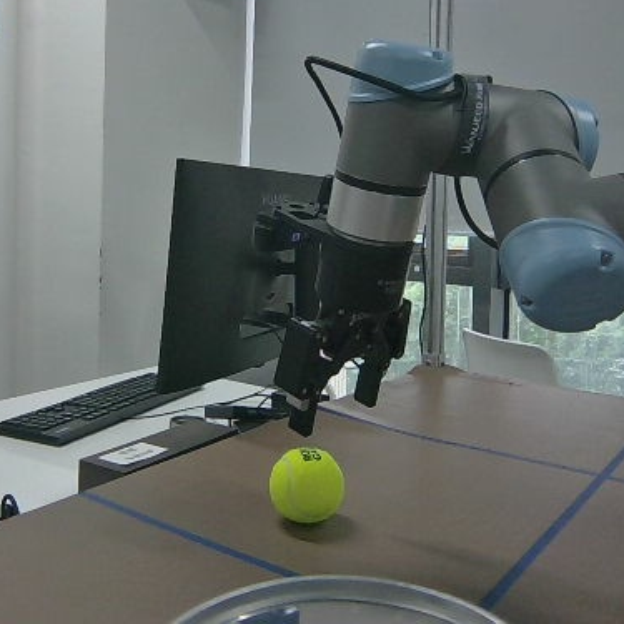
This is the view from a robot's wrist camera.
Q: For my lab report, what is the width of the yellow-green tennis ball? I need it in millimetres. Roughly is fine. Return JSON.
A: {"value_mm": 66}
